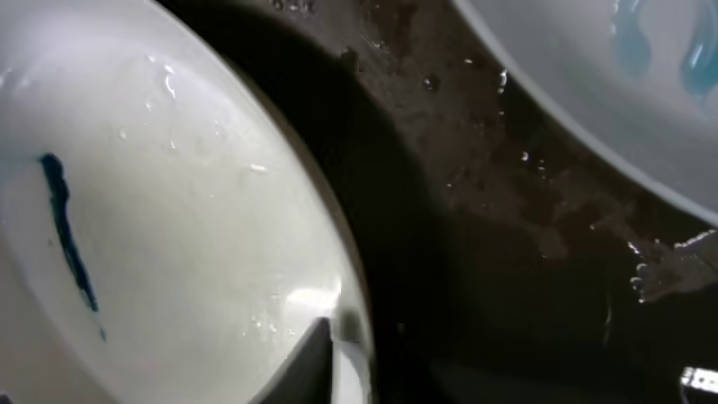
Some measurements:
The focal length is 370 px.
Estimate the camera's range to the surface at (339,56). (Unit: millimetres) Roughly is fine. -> 81 mm
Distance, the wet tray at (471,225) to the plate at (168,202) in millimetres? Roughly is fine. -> 82 mm
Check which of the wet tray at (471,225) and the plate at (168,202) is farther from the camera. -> The plate
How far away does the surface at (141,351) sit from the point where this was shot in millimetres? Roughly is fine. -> 125 mm
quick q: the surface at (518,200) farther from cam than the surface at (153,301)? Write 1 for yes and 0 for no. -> 0
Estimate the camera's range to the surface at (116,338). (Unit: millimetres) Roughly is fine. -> 128 mm
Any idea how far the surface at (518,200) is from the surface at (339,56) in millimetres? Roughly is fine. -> 50 mm
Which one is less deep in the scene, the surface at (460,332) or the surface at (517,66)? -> The surface at (517,66)
